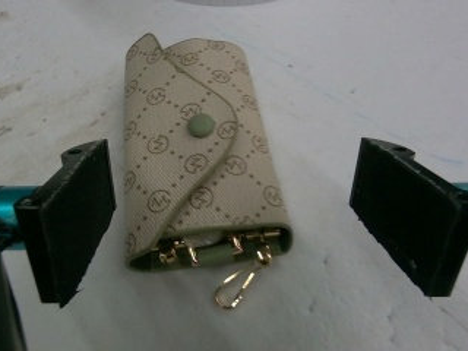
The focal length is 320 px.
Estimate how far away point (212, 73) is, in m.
0.14
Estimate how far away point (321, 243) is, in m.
0.13
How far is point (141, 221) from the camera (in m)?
0.11
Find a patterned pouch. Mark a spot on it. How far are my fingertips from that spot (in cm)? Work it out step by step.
Where the fingertips would meet: at (231, 199), depth ≈ 11.2 cm
Patterned pouch: at (206, 215), depth ≈ 10.8 cm
Forward = object depth − fingertip depth = 10.8 − 11.2 = -0.4 cm
Right of the fingertips ≈ -0.9 cm
Down from the fingertips ≈ 0.5 cm
Total distance = √(forward² + right² + down²) = √((-0.4)² + (-0.9)² + 0.5²) = 1.1 cm
